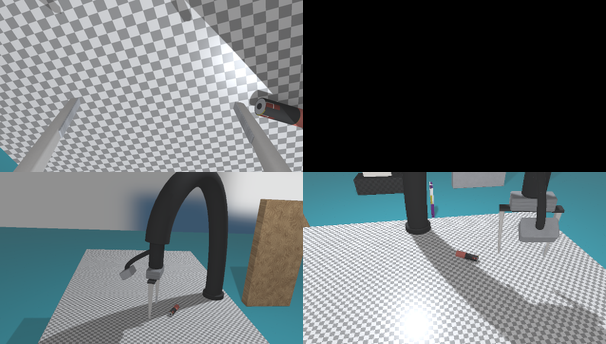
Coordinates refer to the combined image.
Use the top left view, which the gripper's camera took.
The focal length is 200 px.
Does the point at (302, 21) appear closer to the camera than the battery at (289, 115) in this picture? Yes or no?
yes

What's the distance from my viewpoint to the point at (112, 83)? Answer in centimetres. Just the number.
21.4

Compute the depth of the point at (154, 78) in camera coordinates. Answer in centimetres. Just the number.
20.5

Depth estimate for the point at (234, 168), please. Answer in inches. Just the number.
10.6

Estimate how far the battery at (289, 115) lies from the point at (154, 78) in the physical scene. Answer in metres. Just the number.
0.135

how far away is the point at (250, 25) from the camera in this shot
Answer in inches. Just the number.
6.7

